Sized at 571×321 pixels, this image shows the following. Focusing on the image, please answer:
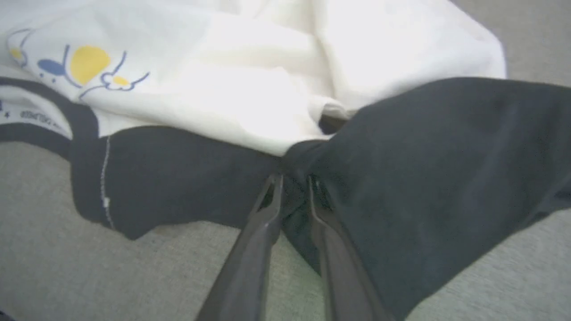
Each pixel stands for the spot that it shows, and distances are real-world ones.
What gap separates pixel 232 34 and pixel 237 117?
50mm

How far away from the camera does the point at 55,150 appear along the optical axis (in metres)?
0.13

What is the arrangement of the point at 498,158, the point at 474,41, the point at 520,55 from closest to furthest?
the point at 498,158
the point at 474,41
the point at 520,55

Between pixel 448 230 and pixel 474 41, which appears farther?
pixel 474 41

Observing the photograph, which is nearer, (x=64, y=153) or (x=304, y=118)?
(x=304, y=118)

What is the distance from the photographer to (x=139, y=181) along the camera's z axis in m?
0.10

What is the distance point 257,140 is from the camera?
0.331ft

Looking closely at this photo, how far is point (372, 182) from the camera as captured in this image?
0.323 ft

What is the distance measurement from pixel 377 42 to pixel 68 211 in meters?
0.20

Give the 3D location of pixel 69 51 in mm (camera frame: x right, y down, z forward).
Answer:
(-122, -61, 118)

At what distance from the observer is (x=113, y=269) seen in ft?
0.38

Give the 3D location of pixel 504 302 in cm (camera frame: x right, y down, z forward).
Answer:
(11.0, 7.2, 10.3)

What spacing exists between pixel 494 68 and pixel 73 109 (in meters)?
0.24

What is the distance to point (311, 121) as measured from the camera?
106 millimetres

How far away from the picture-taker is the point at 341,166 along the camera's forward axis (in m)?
0.10

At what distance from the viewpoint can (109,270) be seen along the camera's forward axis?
0.384ft

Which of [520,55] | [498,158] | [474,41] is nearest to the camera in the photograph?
[498,158]

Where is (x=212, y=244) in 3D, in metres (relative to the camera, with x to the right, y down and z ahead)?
(-0.039, 0.046, 0.118)

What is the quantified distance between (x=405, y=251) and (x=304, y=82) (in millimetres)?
97

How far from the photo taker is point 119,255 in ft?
0.39

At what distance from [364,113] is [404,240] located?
2.37 inches

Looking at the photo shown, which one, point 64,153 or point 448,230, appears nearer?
point 448,230

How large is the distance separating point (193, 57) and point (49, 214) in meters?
0.13
